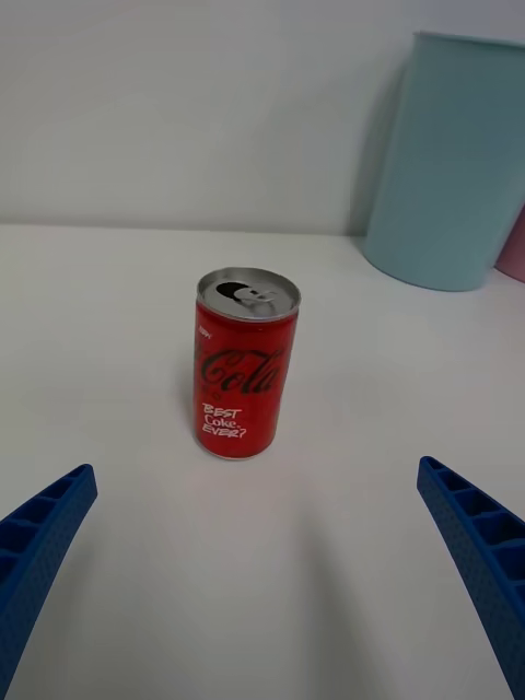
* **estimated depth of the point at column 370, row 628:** 17.3 cm
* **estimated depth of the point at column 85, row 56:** 42.3 cm
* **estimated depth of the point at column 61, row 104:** 44.4 cm
